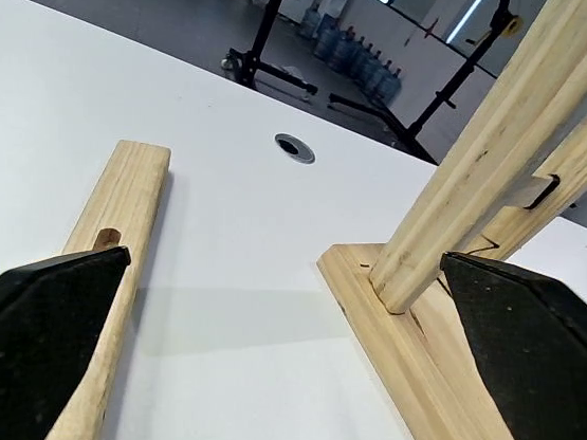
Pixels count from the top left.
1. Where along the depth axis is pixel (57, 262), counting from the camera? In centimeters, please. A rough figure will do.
It's roughly 7 centimeters from the lens.
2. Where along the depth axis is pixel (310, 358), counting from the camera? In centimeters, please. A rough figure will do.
It's roughly 20 centimeters from the lens.
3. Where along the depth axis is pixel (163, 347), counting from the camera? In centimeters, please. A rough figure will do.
It's roughly 17 centimeters from the lens.
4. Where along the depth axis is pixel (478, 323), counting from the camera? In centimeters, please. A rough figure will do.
It's roughly 8 centimeters from the lens.
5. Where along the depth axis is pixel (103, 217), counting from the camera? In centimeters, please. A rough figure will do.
It's roughly 18 centimeters from the lens.
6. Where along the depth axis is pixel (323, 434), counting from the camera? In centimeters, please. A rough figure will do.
It's roughly 17 centimeters from the lens.
